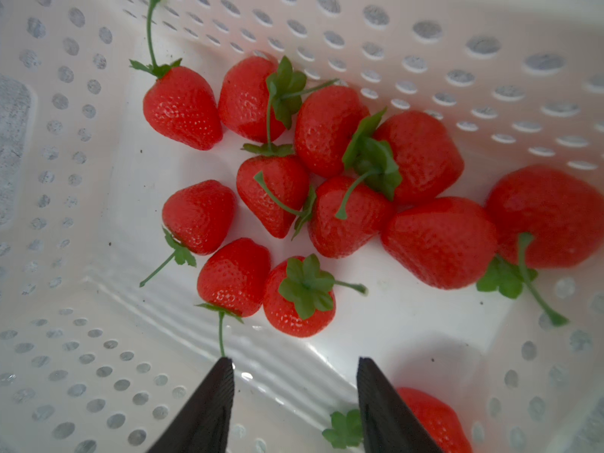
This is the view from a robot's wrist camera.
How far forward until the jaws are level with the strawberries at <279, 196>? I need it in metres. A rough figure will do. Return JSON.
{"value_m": 0.06}
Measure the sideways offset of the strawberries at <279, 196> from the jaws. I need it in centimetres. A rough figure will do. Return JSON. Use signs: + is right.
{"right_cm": -1}
